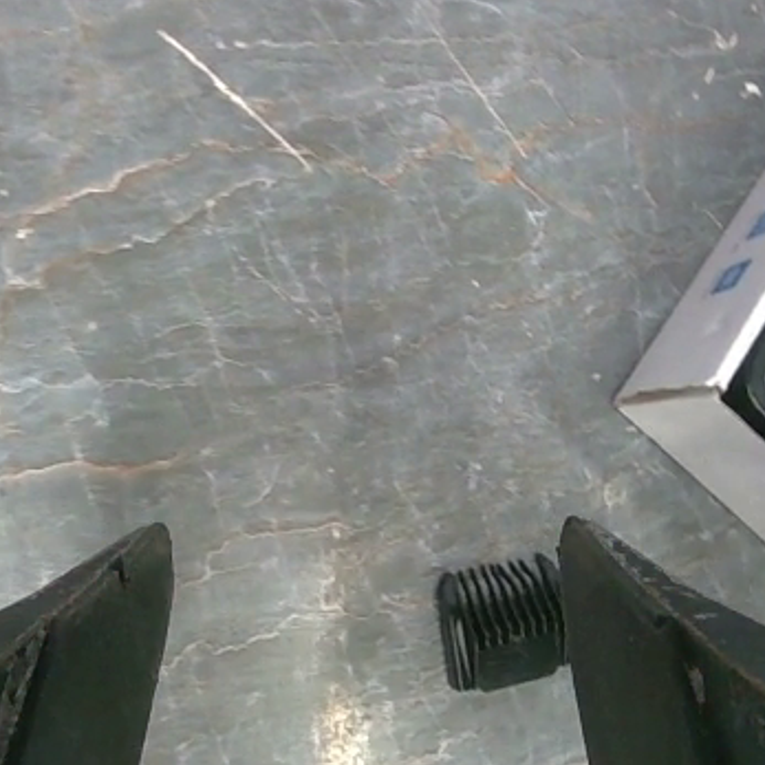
### Hey, can you tell whether the gripper is left or right of the small black comb attachment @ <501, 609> in this picture?
left

### Against the small black comb attachment, is the box @ <682, 395> positioned right or left in this shot?
right

### To place the box @ <682, 395> at the small black comb attachment, would a person move it down or up in the picture?
down

### Would the fingertips go beyond being level with the box @ <682, 395> if the gripper moved 60 millimetres the way it points?
no

